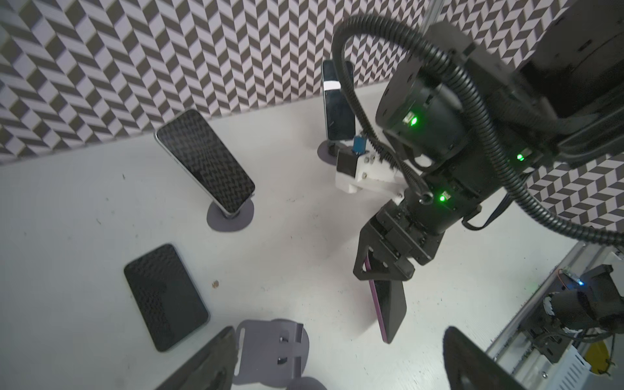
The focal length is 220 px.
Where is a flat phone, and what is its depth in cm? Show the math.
Position in the image: (165, 294)
Opposite edges: (143, 255), (186, 337)
Size in pixels = √((186 − 143)² + (337 − 255)²) = 93 px
Physical size ≈ 14.5 cm
Depth = focal length × physical size ÷ size in pixels = 220 × 14.5 ÷ 93 = 34.3 cm
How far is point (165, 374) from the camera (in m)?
0.29
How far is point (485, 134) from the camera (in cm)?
14.0
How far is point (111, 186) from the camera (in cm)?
41.1
